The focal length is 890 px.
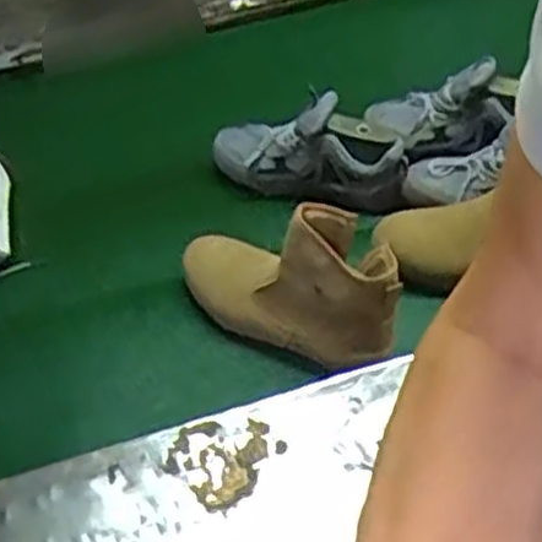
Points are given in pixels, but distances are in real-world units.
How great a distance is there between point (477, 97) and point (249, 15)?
0.442 metres

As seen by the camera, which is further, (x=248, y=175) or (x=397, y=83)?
(x=397, y=83)

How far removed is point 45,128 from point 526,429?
1.205 m

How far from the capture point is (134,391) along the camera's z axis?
103.0 cm

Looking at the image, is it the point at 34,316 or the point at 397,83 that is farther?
the point at 397,83

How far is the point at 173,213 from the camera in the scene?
3.810 ft

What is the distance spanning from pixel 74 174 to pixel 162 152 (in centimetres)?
14.5

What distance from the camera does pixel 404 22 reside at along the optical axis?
4.915 ft

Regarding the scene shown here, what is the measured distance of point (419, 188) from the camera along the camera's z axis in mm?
1150

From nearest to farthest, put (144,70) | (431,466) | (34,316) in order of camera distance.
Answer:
1. (431,466)
2. (34,316)
3. (144,70)

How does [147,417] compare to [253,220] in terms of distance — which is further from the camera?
[253,220]

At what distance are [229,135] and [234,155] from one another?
0.104 ft

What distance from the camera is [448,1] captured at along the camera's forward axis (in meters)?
1.504

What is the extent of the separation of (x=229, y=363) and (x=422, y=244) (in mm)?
268

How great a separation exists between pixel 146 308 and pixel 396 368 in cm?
33.9

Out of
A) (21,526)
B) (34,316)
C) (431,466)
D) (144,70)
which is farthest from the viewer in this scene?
(144,70)

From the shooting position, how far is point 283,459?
2.898ft

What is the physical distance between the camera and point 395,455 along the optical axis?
39.0 cm

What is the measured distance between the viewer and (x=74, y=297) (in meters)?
1.120

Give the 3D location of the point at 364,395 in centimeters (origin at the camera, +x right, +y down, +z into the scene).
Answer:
(9.8, 13.0, 92.0)

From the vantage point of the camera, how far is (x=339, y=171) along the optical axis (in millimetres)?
1162

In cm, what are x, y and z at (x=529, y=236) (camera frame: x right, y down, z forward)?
(11.1, -1.5, 37.9)

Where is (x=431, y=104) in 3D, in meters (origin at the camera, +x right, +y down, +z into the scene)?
(0.213, -0.218, 1.199)
